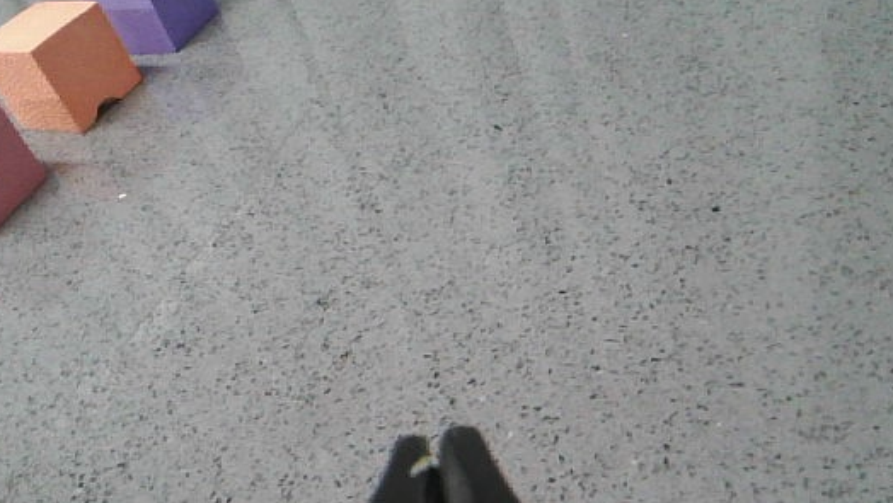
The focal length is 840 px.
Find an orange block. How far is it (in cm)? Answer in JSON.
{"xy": [55, 60], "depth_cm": 51.1}
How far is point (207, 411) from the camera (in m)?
0.33
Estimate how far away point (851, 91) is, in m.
0.38
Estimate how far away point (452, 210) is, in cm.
38.7
